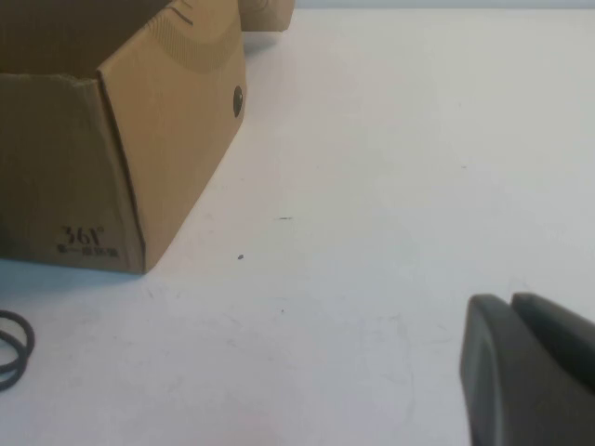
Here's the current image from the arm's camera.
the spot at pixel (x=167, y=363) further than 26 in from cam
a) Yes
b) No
b) No
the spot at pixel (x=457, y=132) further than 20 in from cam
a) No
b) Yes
a) No
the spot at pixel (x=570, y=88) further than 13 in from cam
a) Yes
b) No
a) Yes
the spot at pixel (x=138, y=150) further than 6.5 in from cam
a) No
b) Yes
b) Yes
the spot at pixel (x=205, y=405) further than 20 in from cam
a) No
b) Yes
a) No
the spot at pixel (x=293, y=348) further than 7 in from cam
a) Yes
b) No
a) Yes
